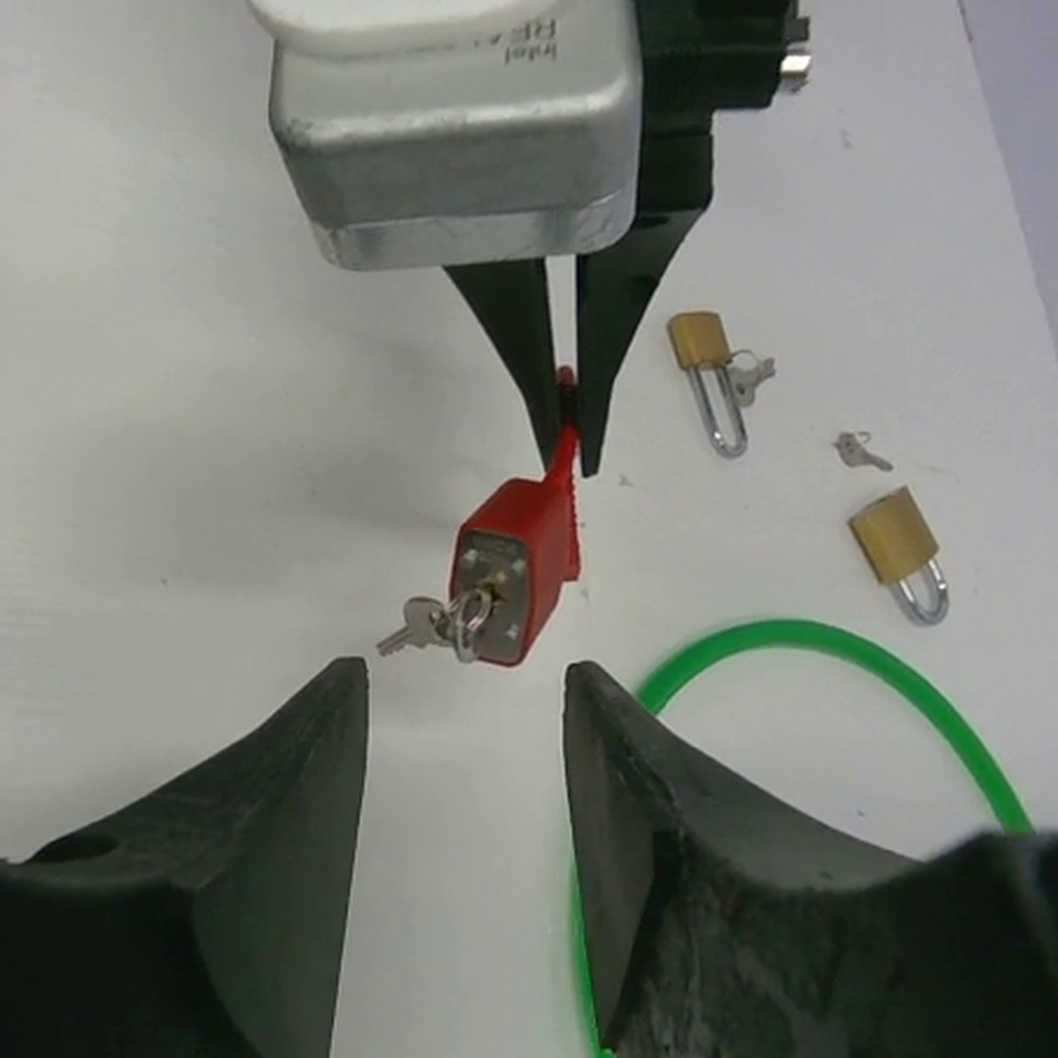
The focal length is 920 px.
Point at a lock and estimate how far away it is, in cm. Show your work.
Location: (893, 536)
Edge pixels: (876, 502), (939, 622)
Size in the image = sqrt((939 - 876)^2 + (622 - 502)^2) = 136 px
Actual size: about 7.4 cm
Depth = focal length * actual size / size in the image = 920 * 7.4 / 136 = 50.1 cm
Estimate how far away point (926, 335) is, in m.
0.575
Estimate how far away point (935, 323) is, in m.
0.585
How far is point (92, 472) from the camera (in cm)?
29.1
